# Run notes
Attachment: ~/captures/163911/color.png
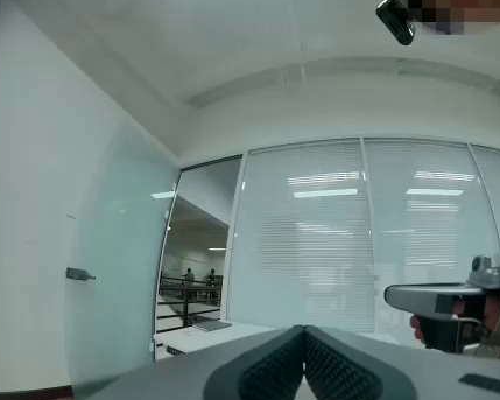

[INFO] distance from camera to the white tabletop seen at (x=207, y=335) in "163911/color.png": 0.78 metres.
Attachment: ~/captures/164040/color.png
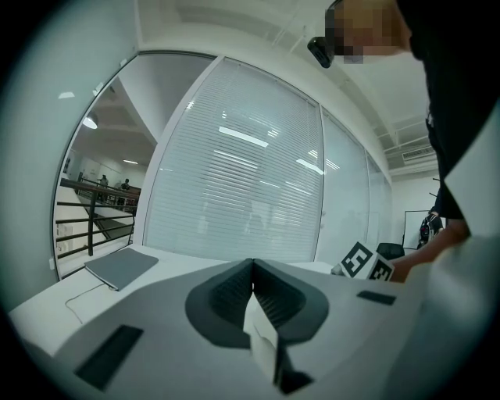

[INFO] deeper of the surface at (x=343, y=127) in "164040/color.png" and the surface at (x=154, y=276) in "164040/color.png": The surface at (x=343, y=127) in "164040/color.png".
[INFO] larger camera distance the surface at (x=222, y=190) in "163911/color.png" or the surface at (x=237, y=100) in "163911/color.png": The surface at (x=222, y=190) in "163911/color.png".
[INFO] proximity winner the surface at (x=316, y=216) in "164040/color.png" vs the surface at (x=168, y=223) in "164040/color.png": The surface at (x=168, y=223) in "164040/color.png".
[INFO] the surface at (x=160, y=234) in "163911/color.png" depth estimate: 1.79 metres.
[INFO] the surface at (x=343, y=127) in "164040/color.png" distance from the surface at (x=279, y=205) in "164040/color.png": 1.37 metres.
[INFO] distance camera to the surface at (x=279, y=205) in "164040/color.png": 0.68 metres.
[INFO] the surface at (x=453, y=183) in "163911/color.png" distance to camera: 0.77 metres.
